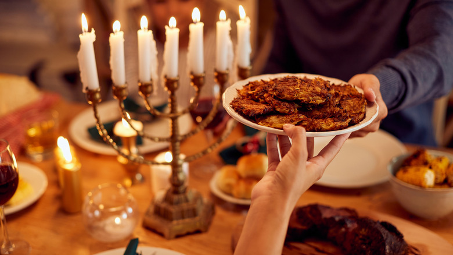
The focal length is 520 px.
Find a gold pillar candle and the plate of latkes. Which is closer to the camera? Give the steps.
Gold pillar candle: pixel (69, 177), depth ≈ 99.1 cm
Plate of latkes: pixel (299, 103), depth ≈ 77.9 cm
Depths: 77.9 < 99.1
Answer: plate of latkes
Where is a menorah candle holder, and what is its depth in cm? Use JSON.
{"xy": [178, 196], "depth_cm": 96.8}
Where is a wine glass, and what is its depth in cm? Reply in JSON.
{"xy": [214, 124], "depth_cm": 108.2}
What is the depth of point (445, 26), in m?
1.12
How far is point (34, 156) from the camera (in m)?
1.20
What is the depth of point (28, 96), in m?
1.44
